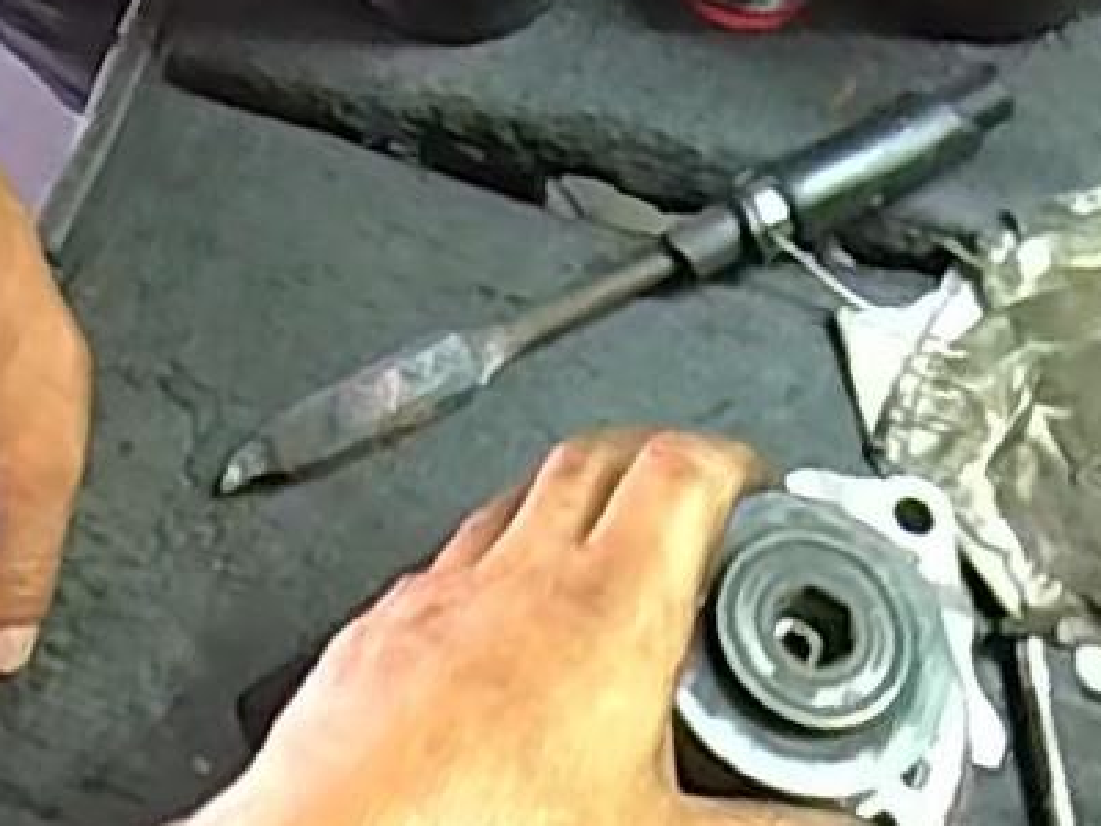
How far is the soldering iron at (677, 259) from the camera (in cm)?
58.6
